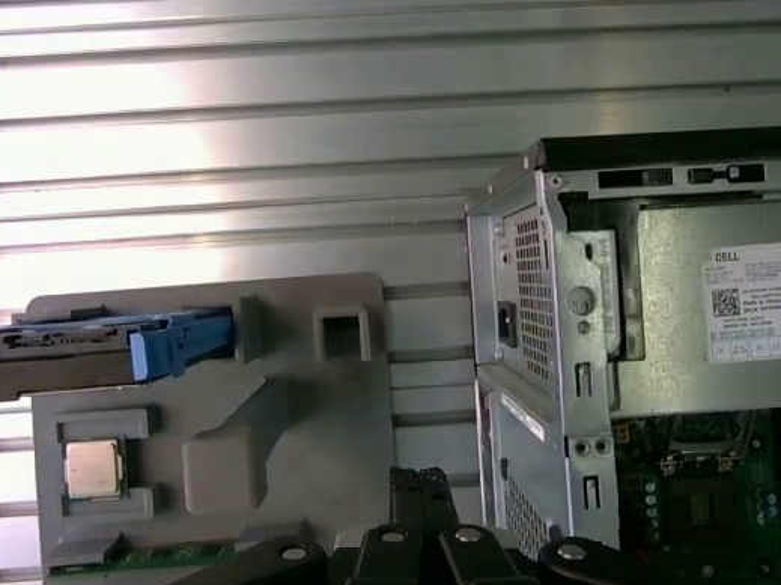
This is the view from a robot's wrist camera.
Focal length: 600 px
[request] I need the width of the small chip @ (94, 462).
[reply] 3 cm.
